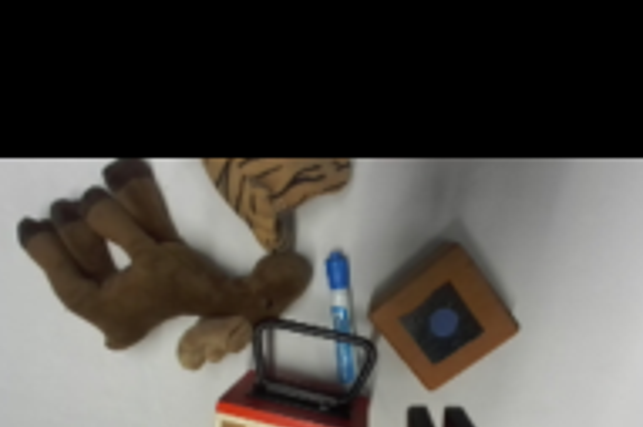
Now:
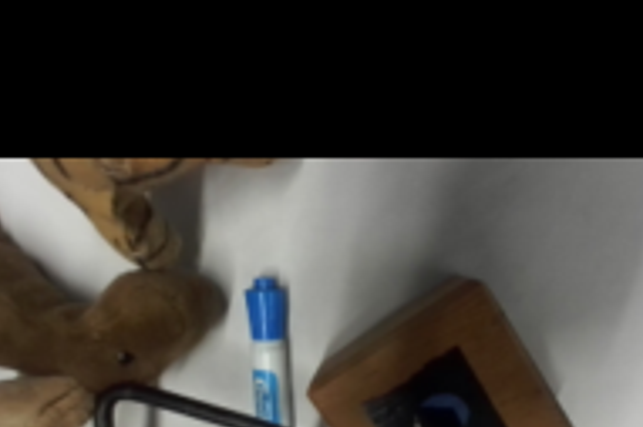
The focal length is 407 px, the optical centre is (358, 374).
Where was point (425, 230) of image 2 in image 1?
[427, 216]
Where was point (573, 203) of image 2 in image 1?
[511, 192]
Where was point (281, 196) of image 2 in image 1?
[342, 204]
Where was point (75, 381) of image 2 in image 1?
[244, 317]
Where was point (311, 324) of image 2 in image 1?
[363, 277]
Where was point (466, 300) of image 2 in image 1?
[451, 255]
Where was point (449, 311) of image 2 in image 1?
[442, 261]
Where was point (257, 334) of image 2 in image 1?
[333, 285]
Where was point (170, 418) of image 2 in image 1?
[282, 343]
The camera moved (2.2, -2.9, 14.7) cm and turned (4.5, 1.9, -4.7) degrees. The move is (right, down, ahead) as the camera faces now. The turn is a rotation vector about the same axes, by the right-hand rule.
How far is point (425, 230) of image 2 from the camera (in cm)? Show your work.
Match in image 1: (427, 216)
Lens distortion: small
With the camera's turn undone = (427, 216) rotated by (-4.5, -1.9, 4.7) degrees = (423, 258)
Disparity in y = 258 - 230 = 28 px
Pixels from centre = 258 - 374 = -116 px
Depth = (focal length · move down - pixels from centre · move ahead) / disparity = (407 · (-2.9) - (-116) · 14.7) / 28 = (-1180.3 - (-1705.2)) / 28 = 524.9 / 28 = 18.7 cm
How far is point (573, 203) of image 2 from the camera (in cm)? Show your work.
Match in image 1: (511, 192)
Lens distortion: small
With the camera's turn undone = (511, 192) rotated by (-4.5, -1.9, 4.7) degrees = (504, 243)
Disparity in x = 504 - 573 = -69 px
Pixels from centre = 504 - 358 = 146 px
Depth = (focal length · move right - pixels from centre · move ahead) / disparity = (407 · 2.2 - 146 · 14.7) / (-69) = (895.4 - 2146.2) / (-69) = -1250.8 / (-69) = 18.1 cm
